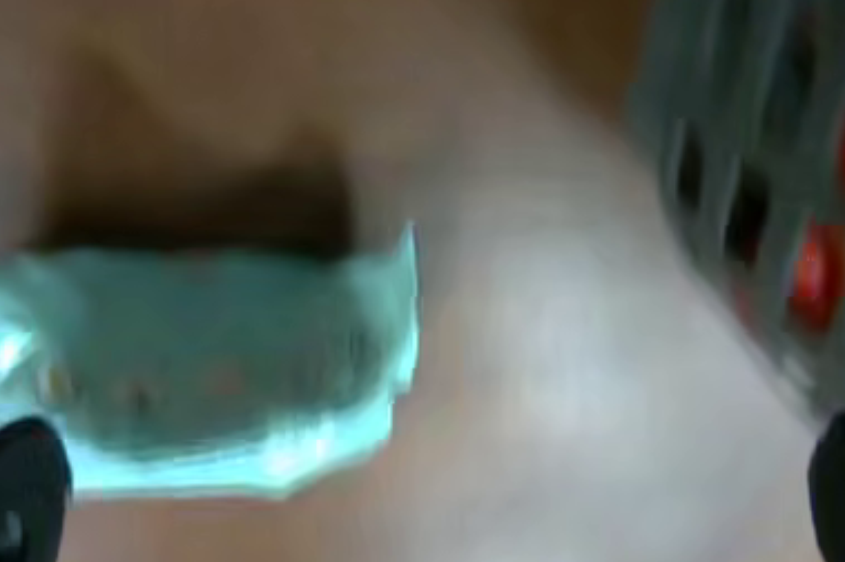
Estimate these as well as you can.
Operator: am I lined up on the teal packet at (172, 357) to within 1.3 inches
Robot: no
Operator: In the direction the fingers point, how far is the teal packet at (172, 357) ahead of the jaws? Answer in inches. Leave out the unit.
Robot: 2.6
